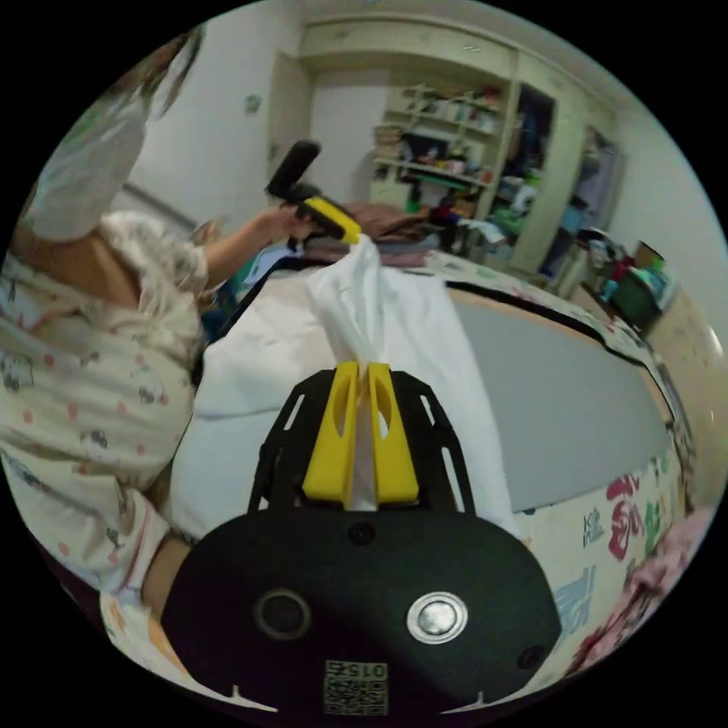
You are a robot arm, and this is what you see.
Identify the one closer to the camera: the spot at x=433, y=203 or the spot at x=286, y=281. -> spot at x=286, y=281
If I'm looking through this camera, how far away is the spot at x=468, y=316 in meters? No need to be exact. Number only. -> 0.7
Tell me which of the spot at x=209, y=508 and the spot at x=495, y=251 is more distant from the lens. -> spot at x=495, y=251
